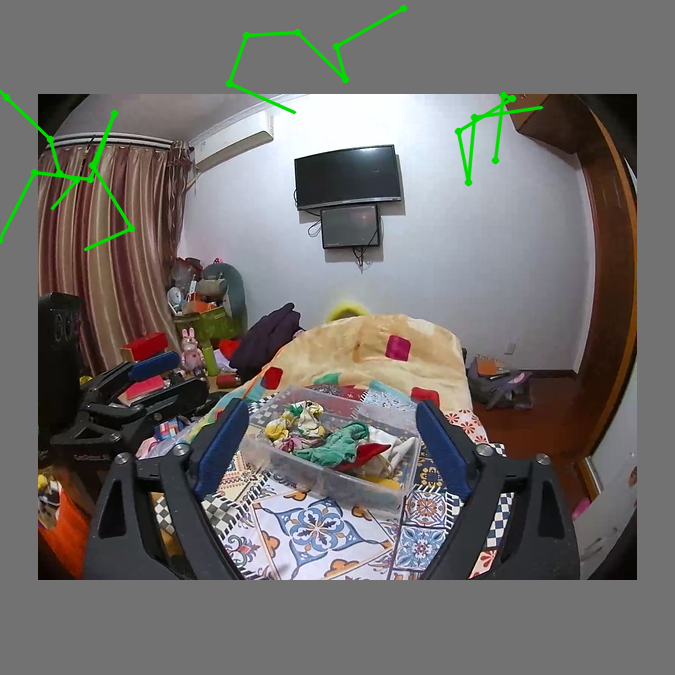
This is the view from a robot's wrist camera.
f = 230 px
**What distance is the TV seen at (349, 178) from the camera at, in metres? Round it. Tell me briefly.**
The TV seen at (349, 178) sits about 1.3 metres away.

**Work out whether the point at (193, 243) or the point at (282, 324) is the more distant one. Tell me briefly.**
The point at (193, 243) is further away.

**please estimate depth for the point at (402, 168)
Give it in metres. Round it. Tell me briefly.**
Somewhere near 1.2 metres.

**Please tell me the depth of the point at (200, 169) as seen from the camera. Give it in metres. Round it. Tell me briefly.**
Somewhere near 1.5 metres.

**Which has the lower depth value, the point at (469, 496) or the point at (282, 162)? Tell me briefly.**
It looks like the point at (469, 496) is nearer.

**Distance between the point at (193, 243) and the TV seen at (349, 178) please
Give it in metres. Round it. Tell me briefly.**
Straight line: 1.6 metres.

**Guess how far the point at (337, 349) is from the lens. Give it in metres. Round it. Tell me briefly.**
About 0.9 metres.

